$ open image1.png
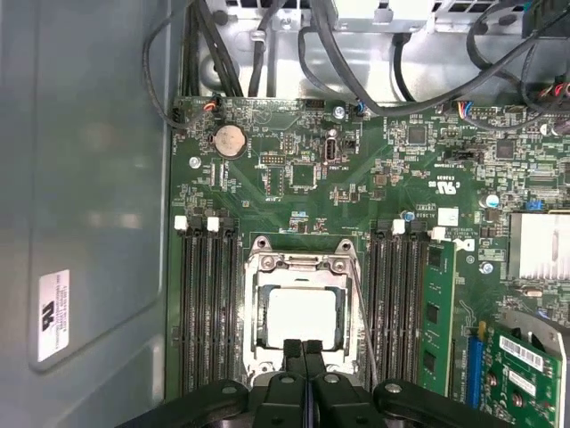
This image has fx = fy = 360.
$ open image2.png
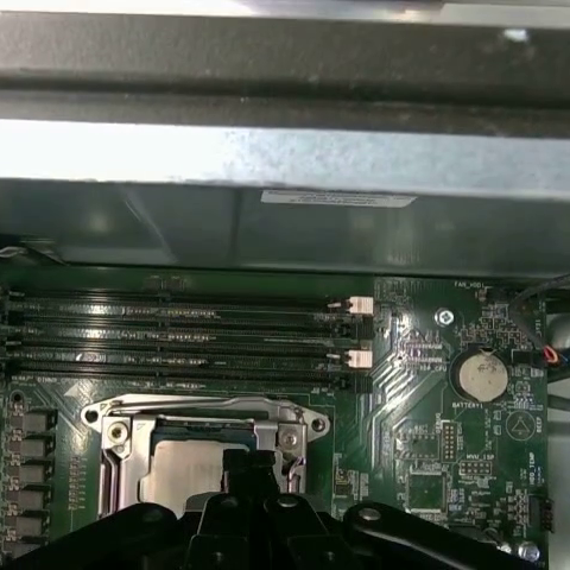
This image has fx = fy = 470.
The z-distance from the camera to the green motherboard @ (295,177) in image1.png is 234 mm.
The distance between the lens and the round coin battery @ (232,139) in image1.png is 229 mm.
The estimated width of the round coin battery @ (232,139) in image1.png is 20 mm.
